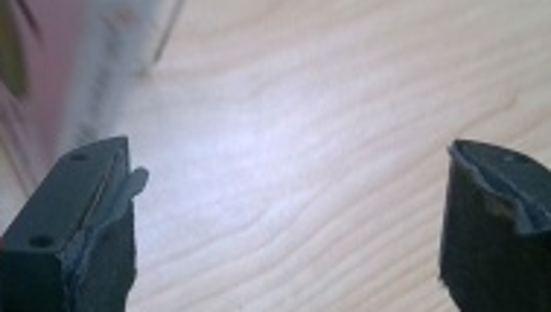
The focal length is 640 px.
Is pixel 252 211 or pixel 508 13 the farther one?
pixel 508 13

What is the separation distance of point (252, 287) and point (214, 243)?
0.072ft

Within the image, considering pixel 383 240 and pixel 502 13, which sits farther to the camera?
pixel 502 13

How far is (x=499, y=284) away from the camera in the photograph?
0.287 feet

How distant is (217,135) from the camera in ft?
0.86

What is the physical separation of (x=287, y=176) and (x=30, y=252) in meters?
0.20

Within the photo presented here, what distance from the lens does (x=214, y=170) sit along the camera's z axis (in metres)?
0.26

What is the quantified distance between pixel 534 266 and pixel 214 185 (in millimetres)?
181

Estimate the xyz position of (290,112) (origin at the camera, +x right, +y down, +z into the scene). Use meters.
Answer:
(0.006, -0.019, 0.280)

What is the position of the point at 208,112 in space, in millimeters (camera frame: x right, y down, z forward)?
(-29, -18, 264)

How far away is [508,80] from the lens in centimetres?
34.1

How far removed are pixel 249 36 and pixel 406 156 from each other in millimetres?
90

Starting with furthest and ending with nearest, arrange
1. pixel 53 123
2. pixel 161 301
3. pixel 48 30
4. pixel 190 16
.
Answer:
1. pixel 190 16
2. pixel 161 301
3. pixel 53 123
4. pixel 48 30

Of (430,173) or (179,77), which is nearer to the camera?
(179,77)

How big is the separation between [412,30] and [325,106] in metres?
0.07

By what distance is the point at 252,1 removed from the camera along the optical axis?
0.30 meters

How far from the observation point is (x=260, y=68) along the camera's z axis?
284mm

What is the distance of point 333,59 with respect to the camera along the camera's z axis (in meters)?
0.30

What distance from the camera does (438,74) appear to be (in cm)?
32.4

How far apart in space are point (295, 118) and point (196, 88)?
4.5 centimetres

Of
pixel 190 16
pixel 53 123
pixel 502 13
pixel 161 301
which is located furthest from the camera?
pixel 502 13

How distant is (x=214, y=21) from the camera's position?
28.5cm

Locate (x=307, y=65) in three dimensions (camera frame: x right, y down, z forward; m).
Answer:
(0.014, -0.041, 0.295)
